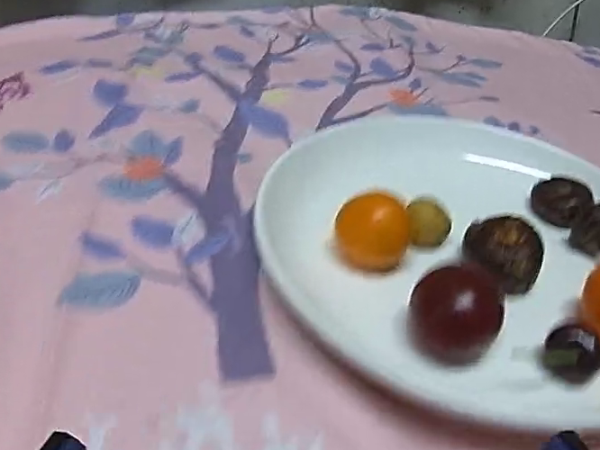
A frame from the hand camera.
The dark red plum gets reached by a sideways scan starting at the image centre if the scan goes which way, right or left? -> right
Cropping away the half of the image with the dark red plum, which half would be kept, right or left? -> left
